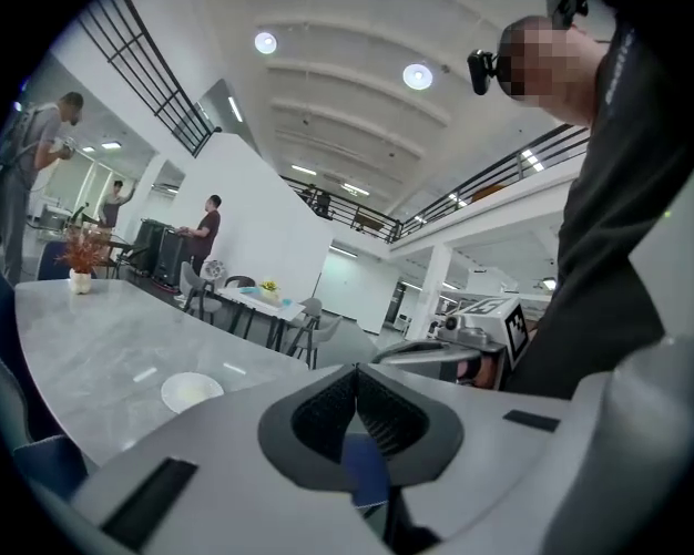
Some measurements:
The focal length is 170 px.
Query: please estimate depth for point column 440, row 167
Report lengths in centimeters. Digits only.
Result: 368.6
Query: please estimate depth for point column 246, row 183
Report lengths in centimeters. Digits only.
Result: 298.9
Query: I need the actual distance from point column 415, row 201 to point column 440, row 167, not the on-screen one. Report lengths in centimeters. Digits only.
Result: 186.0
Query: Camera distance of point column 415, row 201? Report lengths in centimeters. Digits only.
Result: 553.7
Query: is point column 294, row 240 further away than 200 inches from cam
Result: No
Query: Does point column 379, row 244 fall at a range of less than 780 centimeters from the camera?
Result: Yes
